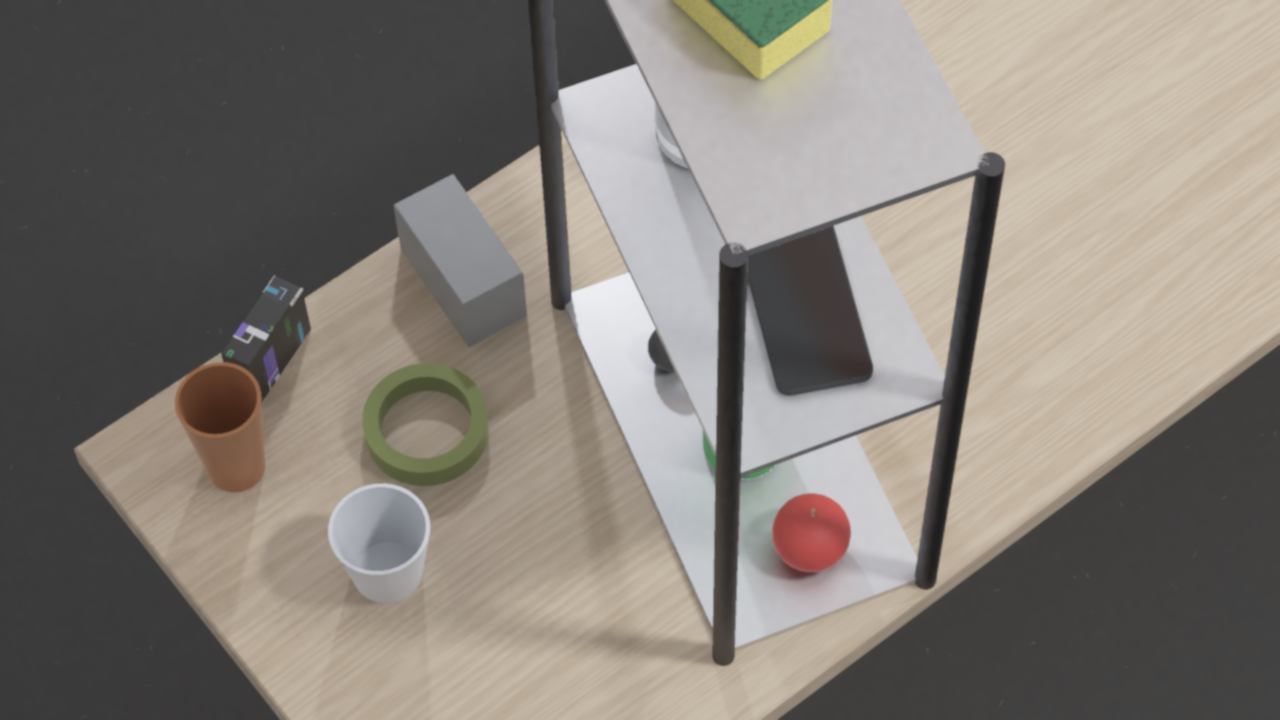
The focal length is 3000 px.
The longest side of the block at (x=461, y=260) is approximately 0.4 ft.
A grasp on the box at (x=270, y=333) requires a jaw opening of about 0.3 ft.
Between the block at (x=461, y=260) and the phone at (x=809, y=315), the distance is 1.4 ft.
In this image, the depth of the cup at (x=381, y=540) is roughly 7.9 ft.
